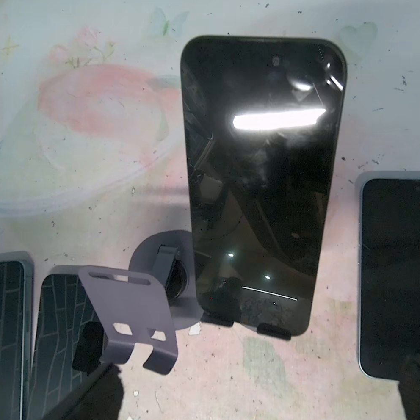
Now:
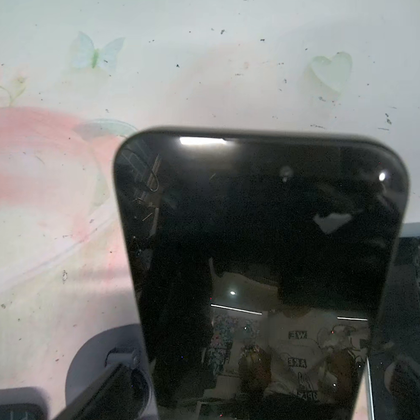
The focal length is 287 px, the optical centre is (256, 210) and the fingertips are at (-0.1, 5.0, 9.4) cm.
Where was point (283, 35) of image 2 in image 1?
[319, 7]
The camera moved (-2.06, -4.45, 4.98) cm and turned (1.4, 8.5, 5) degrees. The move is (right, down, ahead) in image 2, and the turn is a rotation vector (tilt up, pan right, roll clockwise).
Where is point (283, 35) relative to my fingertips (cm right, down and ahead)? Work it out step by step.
In image 1: (319, 7)
Lens distortion: small
Corrected for the turn = (319, 7) rotated by (-1.4, -8.5, -5) degrees = (258, 18)
Parallax in x = 258 − 283 = -25 px
Pixels from centre = 258 − 256 = 2 px
Depth = (focal length × move right − pixels from centre × move ahead) / parallax = (287 × (-2.06) − 2 × 4.98) / (-25) = (-591.22 − 9.96) / (-25) = -601.18 / (-25) = 24.0 cm
Right of the camera ≈ 2.3 cm
Down from the camera ≈ -13.7 cm
Offset = (right, down, depth) − fingertips = (2.3, -13.7, 24.0) − (-0.1, 5.0, 9.4) = (2.4, -18.7, 14.6) cm
Between the fingers? no
